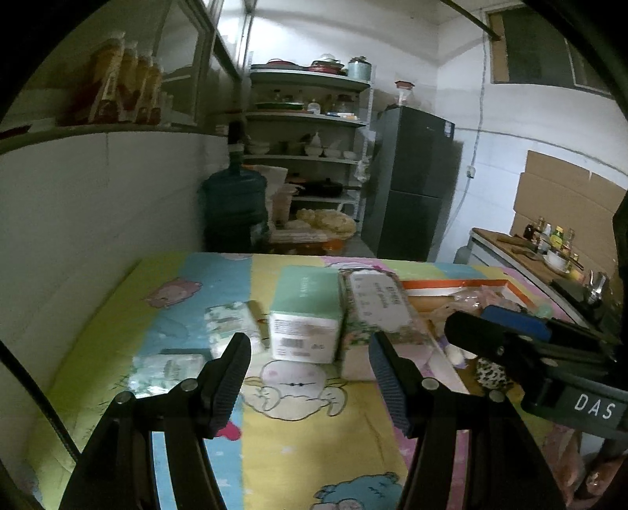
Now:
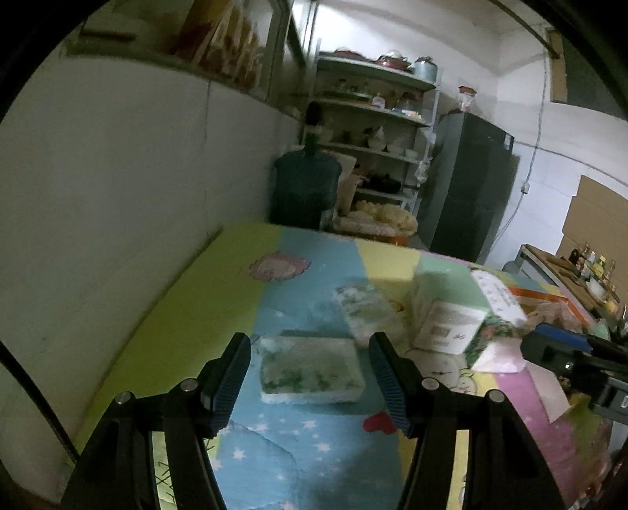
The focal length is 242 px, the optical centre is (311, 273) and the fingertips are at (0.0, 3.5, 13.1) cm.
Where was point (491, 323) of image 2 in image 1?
[351, 330]
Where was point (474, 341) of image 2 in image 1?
[337, 349]
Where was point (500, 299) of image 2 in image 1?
[376, 300]
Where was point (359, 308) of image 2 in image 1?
[219, 326]
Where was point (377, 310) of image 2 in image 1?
[236, 325]
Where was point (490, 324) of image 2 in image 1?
[350, 331]
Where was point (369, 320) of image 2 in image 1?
[225, 336]
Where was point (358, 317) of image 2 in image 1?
[215, 334]
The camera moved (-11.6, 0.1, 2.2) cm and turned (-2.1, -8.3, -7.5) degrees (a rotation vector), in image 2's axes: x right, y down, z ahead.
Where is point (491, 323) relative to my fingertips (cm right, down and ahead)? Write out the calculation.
In image 1: (351, 330)
Lens distortion: too large to triangulate
Depth by eye ~ 18.4 cm
Right of the camera ~ 17.5 cm
Down from the camera ~ 4.9 cm
Offset = (right, down, depth) - fingertips = (17.5, 4.9, 18.4) - (0.0, 3.5, 13.1) = (17.5, 1.4, 5.3) cm
Between the fingers? no
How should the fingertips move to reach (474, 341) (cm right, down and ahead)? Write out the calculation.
In image 1: (337, 349)
Lens distortion: too large to triangulate
Depth by eye ~ 19.9 cm
Right of the camera ~ 16.6 cm
Down from the camera ~ 6.9 cm
Offset = (right, down, depth) - fingertips = (16.6, 6.9, 19.9) - (0.0, 3.5, 13.1) = (16.6, 3.4, 6.8) cm
Between the fingers? no
